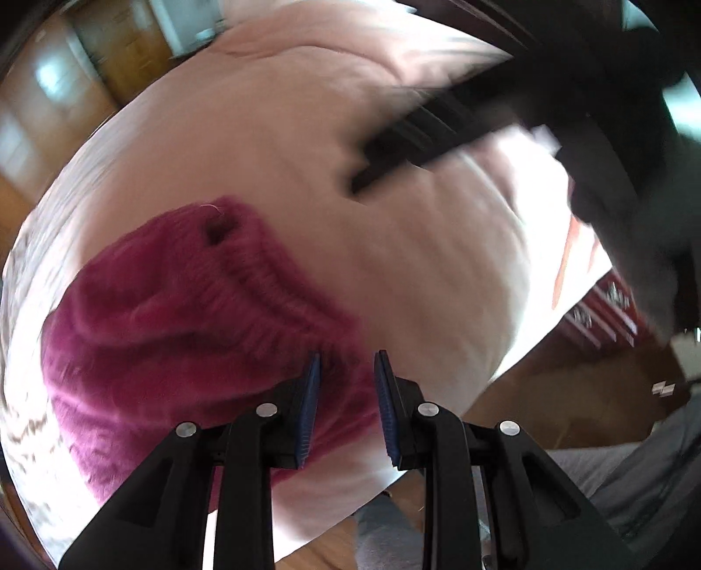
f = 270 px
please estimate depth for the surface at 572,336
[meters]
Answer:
0.645 m
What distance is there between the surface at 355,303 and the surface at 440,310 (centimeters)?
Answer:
8.4 cm
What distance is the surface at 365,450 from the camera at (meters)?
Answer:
0.204 m
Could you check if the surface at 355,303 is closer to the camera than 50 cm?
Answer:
yes
